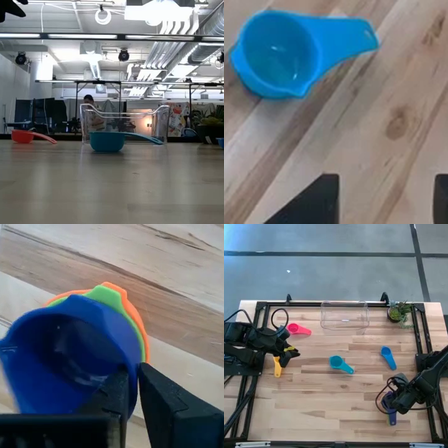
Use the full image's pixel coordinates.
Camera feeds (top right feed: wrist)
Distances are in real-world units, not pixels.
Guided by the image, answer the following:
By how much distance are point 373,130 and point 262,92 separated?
0.364 ft

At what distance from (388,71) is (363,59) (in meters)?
0.028

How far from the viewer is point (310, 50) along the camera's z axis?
0.380 metres

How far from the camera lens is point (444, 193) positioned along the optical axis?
98mm

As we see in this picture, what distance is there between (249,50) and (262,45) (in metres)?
0.018

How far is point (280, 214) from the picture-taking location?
82 millimetres

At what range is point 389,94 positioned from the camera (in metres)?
0.440

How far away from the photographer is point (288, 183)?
368 millimetres

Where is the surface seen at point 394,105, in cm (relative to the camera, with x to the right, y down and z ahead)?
(5.4, -0.6, 43.8)

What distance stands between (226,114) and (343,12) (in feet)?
0.506

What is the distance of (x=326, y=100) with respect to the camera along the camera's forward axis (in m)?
0.406

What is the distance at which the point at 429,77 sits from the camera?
469 millimetres

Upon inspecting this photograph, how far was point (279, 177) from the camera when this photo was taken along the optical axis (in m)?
0.366

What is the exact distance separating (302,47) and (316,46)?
1.1 centimetres

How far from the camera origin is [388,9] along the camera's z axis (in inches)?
18.59

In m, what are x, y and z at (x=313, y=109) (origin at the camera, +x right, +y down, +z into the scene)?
(-0.019, -0.002, 0.398)

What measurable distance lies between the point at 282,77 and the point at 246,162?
74 mm

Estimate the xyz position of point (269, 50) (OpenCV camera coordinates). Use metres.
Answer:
(-0.052, -0.048, 0.376)

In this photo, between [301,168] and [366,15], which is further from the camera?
[366,15]
